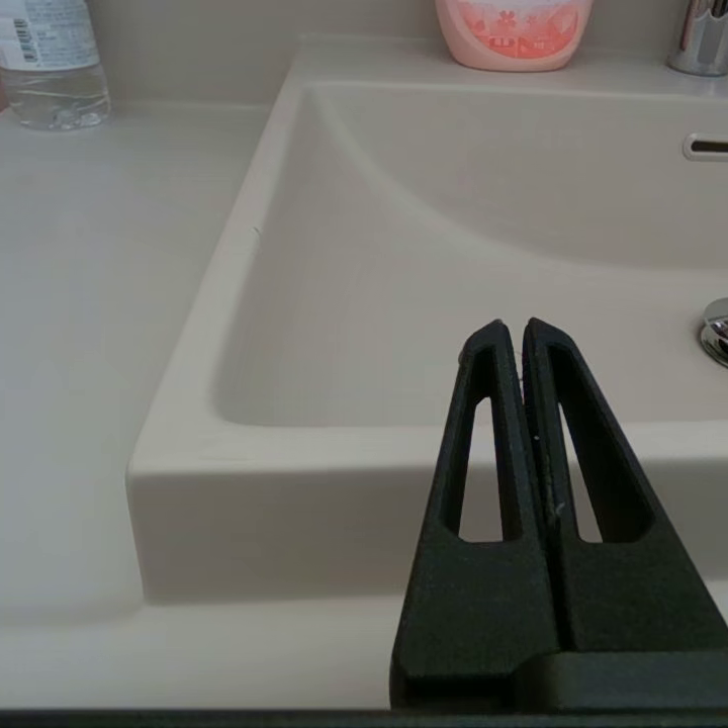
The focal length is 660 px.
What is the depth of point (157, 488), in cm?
15.8
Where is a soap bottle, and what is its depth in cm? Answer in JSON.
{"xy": [504, 33], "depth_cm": 45.7}
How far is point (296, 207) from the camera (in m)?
0.315
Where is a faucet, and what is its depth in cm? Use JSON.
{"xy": [706, 43], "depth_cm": 49.5}
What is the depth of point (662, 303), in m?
0.474
